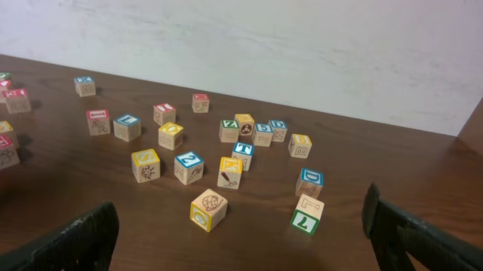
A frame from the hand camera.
If the pale block at (189, 161) and the green block at (304, 221) traded places in a tray, with the green block at (304, 221) moving to where the pale block at (189, 161) is, which way in the image would the green block at (304, 221) move, right or left?
left

Drawing a vertical divider line midway between the pale block at (189, 161) and the green block at (304, 221), which side of it is the green block at (304, 221) on, left or right?
right

